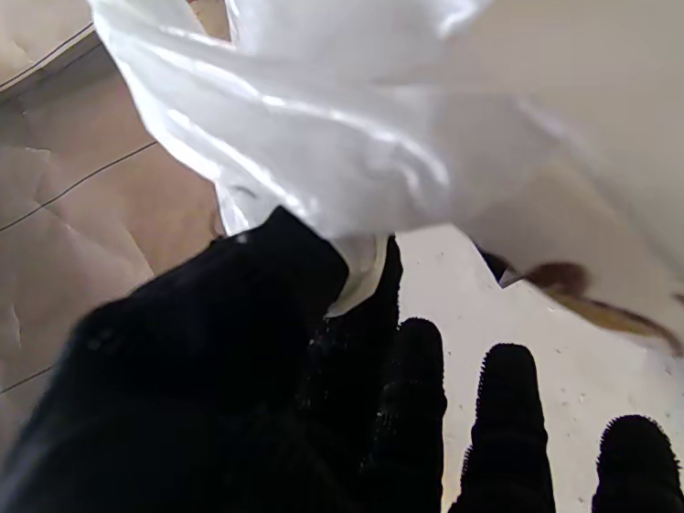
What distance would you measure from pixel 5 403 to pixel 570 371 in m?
0.660

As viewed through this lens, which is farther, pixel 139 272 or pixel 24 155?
pixel 24 155

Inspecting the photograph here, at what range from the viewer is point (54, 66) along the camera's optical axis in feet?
2.691

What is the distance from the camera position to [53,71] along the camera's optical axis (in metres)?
0.819

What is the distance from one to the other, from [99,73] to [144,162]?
20.5cm

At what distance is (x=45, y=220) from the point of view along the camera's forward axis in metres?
0.707

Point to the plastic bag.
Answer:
(421, 100)

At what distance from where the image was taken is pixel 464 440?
21.00 inches

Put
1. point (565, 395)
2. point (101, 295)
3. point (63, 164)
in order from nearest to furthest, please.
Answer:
point (565, 395) < point (101, 295) < point (63, 164)

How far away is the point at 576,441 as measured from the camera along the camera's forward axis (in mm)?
522

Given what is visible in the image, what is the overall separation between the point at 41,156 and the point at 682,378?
0.885m

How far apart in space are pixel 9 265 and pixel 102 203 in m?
0.149

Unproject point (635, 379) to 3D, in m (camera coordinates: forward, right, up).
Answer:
(0.523, 0.315, -0.131)

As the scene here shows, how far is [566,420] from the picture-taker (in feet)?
1.729

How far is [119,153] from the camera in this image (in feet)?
2.379

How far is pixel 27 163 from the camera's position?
754 millimetres

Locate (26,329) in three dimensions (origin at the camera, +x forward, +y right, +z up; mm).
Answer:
(649, -401, -93)

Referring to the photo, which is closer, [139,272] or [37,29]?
[139,272]
